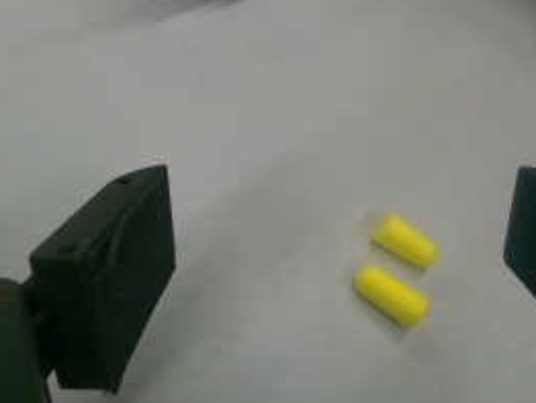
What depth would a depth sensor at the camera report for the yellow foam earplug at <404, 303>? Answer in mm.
150
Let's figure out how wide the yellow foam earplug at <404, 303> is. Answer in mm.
11
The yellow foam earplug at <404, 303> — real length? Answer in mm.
25
